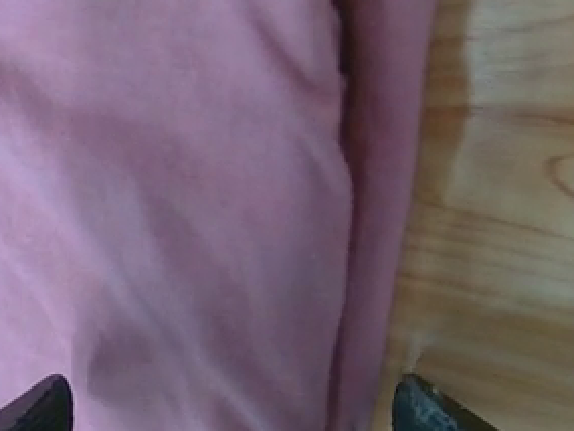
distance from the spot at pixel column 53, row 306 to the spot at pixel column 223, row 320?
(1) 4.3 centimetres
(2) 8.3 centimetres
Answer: (1) 4.3 centimetres
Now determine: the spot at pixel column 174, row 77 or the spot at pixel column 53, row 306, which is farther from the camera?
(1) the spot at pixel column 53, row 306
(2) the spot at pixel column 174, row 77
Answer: (1) the spot at pixel column 53, row 306
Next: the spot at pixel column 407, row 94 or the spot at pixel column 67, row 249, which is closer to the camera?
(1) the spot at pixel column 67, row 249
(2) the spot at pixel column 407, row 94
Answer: (2) the spot at pixel column 407, row 94
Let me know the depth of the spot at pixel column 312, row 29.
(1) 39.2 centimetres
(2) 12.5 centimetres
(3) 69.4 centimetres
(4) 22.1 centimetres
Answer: (2) 12.5 centimetres
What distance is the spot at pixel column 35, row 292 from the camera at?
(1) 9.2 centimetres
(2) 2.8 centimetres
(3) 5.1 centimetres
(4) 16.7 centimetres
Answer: (4) 16.7 centimetres
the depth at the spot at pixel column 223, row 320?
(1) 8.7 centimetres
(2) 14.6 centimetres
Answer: (2) 14.6 centimetres
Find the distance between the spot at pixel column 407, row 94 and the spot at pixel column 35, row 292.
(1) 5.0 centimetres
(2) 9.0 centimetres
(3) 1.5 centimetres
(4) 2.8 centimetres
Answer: (2) 9.0 centimetres
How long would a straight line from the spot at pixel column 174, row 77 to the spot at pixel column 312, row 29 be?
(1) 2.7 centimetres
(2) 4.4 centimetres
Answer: (1) 2.7 centimetres
